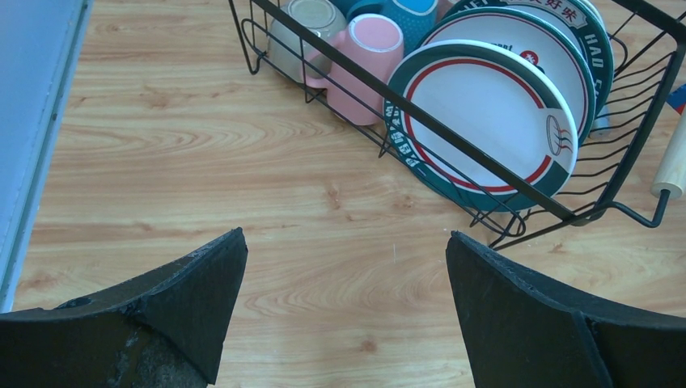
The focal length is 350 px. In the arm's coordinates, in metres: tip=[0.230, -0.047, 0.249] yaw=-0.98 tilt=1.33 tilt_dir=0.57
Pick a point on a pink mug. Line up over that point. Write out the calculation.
Pink mug: at (367, 42)
Where the gripper would land: (324, 311)
Error right in the picture: about 0.029 m
Error up in the picture: about 0.242 m
Picture right, in the arm's axes = (cos(yaw), sin(yaw)) = (cos(-0.98), sin(-0.98)) = (0.557, -0.830)
Picture up, in the arm's axes = (-sin(yaw), cos(yaw)) = (0.830, 0.557)
Move = error right * picture right + error up * picture up = 0.029 * (0.557, -0.830) + 0.242 * (0.830, 0.557) = (0.217, 0.111) m
New position = tip + move = (0.230, -0.047) + (0.217, 0.111) = (0.447, 0.064) m
Distance to move = sqrt(0.217^2 + 0.111^2) = 0.244 m
Lined up before the move (within 0.02 m)? 0.244 >= 0.02, so no
